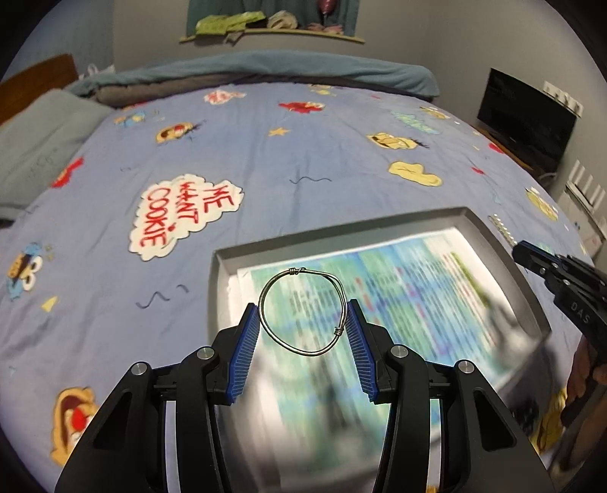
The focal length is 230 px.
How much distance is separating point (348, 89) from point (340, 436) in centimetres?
106.8

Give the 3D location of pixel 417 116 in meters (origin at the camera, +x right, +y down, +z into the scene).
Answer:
(0.381, -0.447, 0.618)

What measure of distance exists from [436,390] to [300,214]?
230 mm

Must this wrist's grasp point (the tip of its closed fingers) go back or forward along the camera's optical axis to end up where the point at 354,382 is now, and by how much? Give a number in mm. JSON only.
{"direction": "forward", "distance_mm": 20}

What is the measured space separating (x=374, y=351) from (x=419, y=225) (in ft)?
0.670

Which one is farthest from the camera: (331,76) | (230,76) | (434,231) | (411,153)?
(331,76)

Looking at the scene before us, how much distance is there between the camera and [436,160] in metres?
0.401

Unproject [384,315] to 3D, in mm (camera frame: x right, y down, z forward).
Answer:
(70, 56, 188)

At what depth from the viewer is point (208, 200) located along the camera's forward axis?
0.903 feet

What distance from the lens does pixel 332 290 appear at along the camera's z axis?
0.203m

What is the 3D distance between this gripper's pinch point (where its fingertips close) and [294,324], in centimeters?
5.7

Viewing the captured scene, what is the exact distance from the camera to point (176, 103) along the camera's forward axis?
587 mm

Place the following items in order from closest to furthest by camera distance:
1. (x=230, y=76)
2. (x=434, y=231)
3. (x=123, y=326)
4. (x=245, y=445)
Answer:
(x=245, y=445) → (x=123, y=326) → (x=434, y=231) → (x=230, y=76)

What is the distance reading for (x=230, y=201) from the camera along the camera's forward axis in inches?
10.89

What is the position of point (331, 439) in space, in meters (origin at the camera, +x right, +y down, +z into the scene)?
(0.019, 0.130, 0.121)

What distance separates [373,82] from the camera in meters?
0.824

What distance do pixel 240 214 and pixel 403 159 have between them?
31.4 cm

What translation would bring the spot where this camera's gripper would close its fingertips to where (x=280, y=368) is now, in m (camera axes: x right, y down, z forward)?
(-0.017, 0.052, 0.026)

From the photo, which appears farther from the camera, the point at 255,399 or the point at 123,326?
the point at 123,326

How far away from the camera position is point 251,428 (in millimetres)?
124

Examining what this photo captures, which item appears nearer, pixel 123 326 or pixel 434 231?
pixel 123 326

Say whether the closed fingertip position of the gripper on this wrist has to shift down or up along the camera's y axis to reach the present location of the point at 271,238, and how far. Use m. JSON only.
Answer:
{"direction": "up", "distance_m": 0.045}

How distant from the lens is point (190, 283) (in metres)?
0.197

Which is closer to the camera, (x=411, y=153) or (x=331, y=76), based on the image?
(x=411, y=153)

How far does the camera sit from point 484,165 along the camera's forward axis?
17.24 inches

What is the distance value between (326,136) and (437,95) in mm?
957
